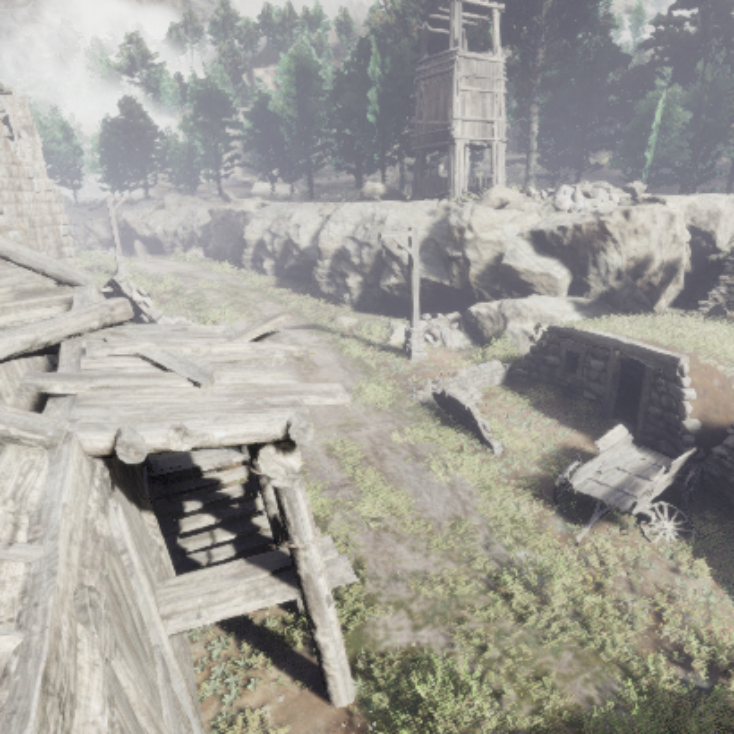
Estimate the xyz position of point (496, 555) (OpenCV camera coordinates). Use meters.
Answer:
(2.70, 3.93, 11.43)

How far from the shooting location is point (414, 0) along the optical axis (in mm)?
38752

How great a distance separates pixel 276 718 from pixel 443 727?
2.53 meters

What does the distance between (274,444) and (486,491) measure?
7.67m

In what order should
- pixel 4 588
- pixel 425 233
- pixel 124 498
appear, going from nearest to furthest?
pixel 4 588, pixel 124 498, pixel 425 233

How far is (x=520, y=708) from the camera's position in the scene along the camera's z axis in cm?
832

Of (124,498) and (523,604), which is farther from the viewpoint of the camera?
(523,604)

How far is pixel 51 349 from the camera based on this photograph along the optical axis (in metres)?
9.90

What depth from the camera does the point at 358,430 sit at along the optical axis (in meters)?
16.7

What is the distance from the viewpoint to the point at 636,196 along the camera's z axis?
27.1 meters

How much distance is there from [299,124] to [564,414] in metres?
39.2

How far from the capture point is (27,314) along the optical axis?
538 inches

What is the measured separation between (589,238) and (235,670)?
1961 centimetres

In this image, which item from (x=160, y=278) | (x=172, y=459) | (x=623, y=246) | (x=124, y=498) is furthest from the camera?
(x=160, y=278)

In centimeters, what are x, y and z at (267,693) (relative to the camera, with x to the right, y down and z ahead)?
(-157, 522, 877)

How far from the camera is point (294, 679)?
899cm

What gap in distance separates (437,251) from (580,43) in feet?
56.8

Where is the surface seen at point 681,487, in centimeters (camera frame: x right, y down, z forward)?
(744, 288, 1301)

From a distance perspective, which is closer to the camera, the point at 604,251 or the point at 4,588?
the point at 4,588

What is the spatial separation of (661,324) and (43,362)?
1701 cm

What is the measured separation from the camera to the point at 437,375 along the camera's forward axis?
20.6m

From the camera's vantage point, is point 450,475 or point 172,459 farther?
point 450,475

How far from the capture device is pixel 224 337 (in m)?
10.1
